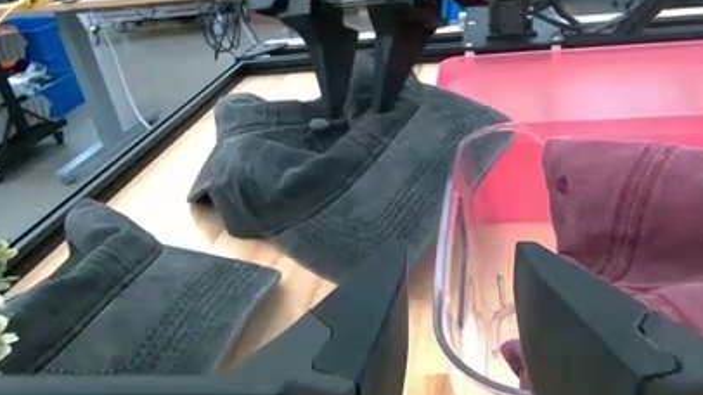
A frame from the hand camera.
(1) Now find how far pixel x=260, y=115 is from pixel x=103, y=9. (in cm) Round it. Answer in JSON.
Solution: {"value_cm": 215}
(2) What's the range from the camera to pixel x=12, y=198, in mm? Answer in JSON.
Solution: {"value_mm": 2632}
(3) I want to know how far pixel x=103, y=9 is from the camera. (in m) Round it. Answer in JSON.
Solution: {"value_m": 2.32}
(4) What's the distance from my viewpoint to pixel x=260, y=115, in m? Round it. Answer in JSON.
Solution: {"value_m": 0.50}
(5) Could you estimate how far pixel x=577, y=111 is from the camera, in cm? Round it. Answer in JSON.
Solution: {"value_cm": 52}
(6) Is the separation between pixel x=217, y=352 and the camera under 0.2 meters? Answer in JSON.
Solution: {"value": false}
